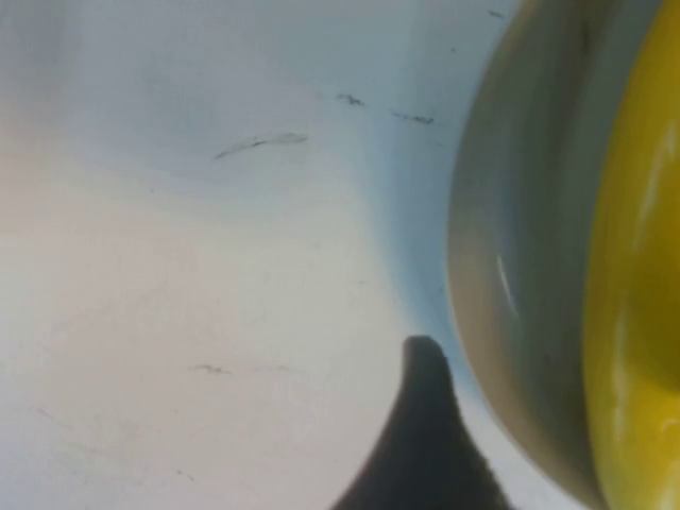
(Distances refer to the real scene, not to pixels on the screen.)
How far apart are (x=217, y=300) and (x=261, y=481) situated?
0.205ft

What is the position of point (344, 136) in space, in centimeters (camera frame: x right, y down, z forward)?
(0.3, -3.1, 15.9)

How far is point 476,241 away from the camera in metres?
0.160

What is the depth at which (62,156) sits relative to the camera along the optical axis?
0.548 ft

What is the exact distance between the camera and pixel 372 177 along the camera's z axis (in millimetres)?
162

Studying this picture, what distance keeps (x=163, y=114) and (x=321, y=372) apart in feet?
0.271

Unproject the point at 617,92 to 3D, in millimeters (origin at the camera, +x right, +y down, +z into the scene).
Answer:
(63, -37, 142)

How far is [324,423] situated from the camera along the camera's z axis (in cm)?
19.0

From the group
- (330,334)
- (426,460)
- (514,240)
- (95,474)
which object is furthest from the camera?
(95,474)

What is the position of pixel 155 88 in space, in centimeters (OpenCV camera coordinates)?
(-4.3, -4.3, 15.9)

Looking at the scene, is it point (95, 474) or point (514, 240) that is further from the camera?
point (95, 474)

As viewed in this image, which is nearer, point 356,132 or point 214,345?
point 356,132

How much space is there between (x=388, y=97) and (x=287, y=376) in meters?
0.084

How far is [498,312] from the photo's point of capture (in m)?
0.164

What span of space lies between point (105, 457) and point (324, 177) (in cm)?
11.4

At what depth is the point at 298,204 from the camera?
166mm

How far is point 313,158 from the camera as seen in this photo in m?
0.162

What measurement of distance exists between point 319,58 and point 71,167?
71mm

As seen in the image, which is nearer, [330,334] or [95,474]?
[330,334]

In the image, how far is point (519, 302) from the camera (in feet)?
0.530

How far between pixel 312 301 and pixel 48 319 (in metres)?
0.077

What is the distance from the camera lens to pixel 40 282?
0.592 feet

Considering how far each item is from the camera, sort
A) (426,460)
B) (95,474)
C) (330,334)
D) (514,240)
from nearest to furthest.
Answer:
(426,460) → (514,240) → (330,334) → (95,474)
